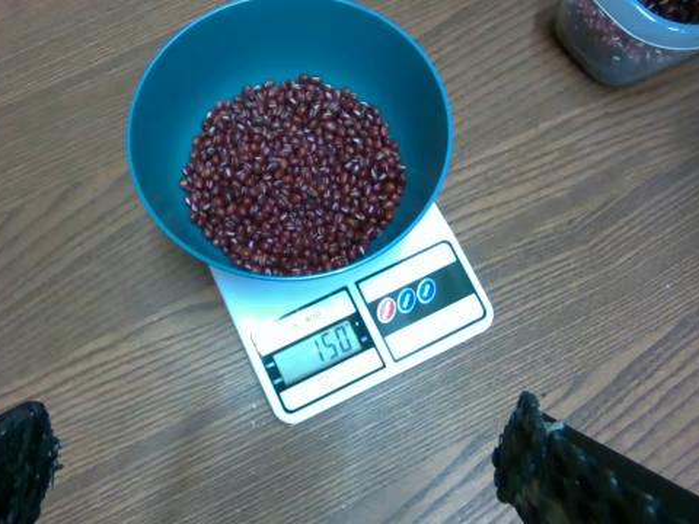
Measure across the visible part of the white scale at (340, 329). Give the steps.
Actual span ≈ 15.2 cm
Edges: (245, 350), (461, 252)
Apparent span = √((461 − 245)² + (350 − 252)²) = 237 px
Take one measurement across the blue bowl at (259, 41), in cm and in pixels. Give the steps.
Actual span ≈ 16.5 cm
Edges: (127, 140), (452, 140)
Apparent span = 452 − 127 = 325 px
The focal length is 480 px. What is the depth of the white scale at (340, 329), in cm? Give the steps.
Depth = focal length × actual span / apparent span = 480 × 15.2 / 237 = 30.8 cm
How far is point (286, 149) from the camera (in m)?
0.294
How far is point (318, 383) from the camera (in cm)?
28.9
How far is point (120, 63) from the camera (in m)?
0.381
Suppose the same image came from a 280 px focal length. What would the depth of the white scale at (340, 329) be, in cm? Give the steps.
Depth = focal length × actual span / apparent span = 280 × 15.2 / 237 = 18.0 cm
